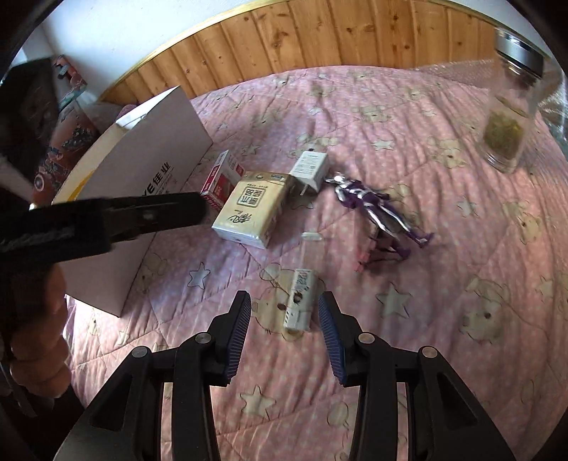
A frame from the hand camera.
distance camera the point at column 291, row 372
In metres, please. about 0.137 metres
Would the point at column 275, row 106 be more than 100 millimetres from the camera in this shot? yep
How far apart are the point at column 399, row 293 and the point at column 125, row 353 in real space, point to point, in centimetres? about 28.2 centimetres
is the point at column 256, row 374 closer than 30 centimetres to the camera yep
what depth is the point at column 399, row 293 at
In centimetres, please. about 14.4 centimetres
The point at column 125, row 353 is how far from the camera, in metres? about 0.174 metres
